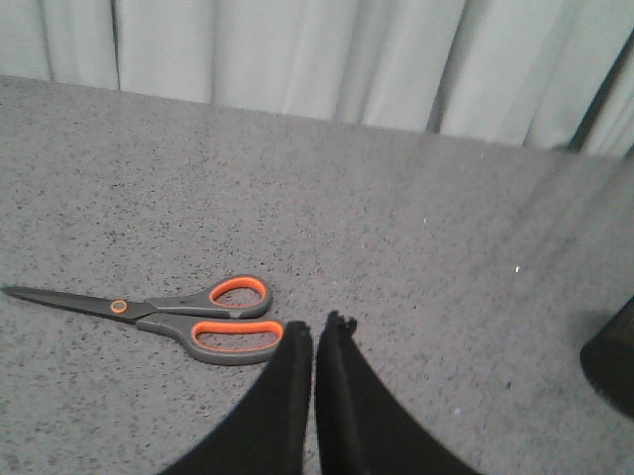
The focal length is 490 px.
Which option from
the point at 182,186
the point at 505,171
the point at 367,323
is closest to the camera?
the point at 367,323

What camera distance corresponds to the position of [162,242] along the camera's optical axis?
0.406m

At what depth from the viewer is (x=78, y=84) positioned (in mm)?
554

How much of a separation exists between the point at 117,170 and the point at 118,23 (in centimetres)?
17.2

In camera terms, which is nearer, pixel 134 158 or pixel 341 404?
pixel 341 404

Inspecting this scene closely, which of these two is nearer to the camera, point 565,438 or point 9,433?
point 9,433

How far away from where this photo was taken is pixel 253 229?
17.41 inches

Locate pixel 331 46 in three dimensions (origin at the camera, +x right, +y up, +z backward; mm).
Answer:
(16, 197, -563)

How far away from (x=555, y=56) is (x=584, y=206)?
189mm

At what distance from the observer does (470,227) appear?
1.702 feet

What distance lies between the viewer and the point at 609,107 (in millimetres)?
687

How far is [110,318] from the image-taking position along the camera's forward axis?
1.118 feet

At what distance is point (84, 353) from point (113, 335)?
0.021 metres

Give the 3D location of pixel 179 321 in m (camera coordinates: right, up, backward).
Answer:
(-0.096, -0.072, -0.341)

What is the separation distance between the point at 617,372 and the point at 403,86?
38.9 cm

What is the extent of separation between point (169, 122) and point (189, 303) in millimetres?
261

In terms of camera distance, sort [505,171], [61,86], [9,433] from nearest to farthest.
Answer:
[9,433] < [61,86] < [505,171]

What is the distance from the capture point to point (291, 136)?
0.578m

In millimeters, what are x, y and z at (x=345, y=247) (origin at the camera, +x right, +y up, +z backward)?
(25, -28, -450)

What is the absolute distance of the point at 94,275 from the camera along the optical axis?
36.6cm

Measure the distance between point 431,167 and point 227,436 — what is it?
55.5 cm

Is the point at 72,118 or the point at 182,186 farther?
the point at 72,118

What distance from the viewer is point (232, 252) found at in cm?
41.5
